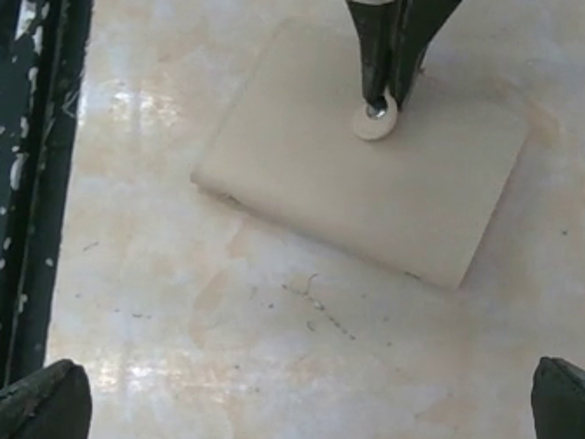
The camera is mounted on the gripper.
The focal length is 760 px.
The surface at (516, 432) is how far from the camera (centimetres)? 25.2 centimetres.
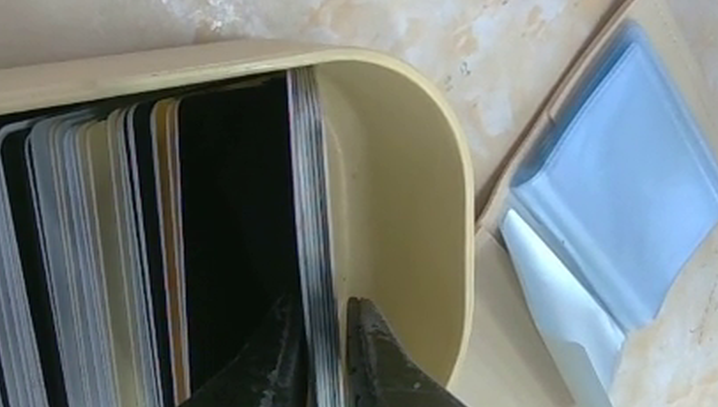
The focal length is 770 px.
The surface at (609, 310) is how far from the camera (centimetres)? 28.0 centimetres.
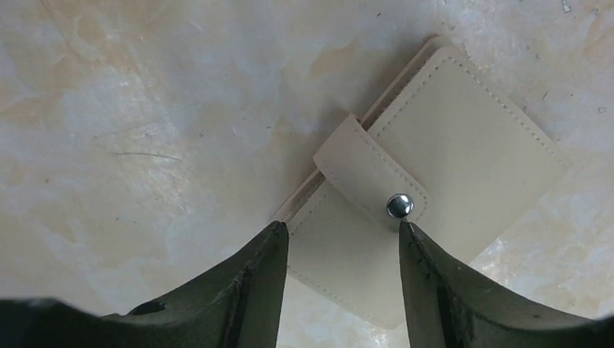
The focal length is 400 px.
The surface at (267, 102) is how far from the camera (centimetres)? 15.1 centimetres.
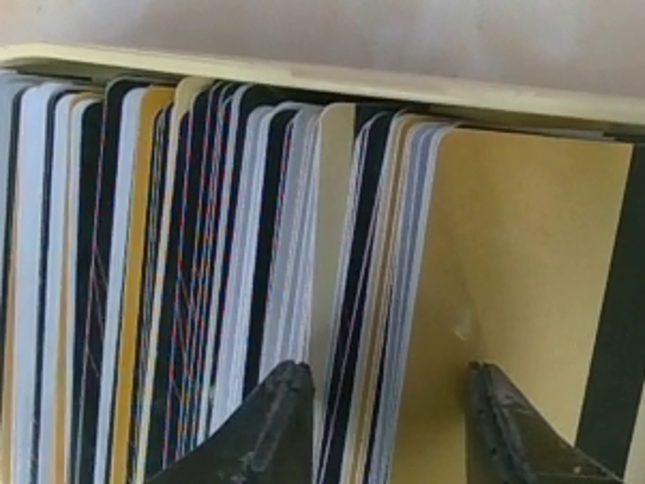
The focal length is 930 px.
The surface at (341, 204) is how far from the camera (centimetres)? 14.8 centimetres.
